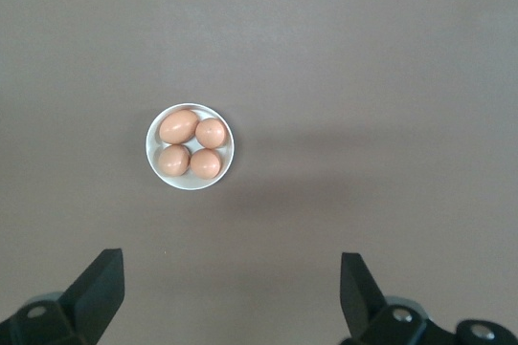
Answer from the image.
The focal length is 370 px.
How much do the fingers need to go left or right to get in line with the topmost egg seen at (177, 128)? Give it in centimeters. Probably 9.9 cm to the left.
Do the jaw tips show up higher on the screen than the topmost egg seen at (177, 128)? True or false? False.
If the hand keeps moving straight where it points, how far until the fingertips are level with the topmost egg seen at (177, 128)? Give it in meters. I'd say 0.349 m.
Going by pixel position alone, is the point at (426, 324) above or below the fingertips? The point at (426, 324) appears below the fingertips in the picture.
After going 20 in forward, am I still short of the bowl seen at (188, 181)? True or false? False.
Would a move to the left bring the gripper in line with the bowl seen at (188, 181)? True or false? True.
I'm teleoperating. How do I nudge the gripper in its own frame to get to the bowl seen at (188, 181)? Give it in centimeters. Move the gripper 8.6 cm to the left, 5.9 cm down and 35.2 cm forward.
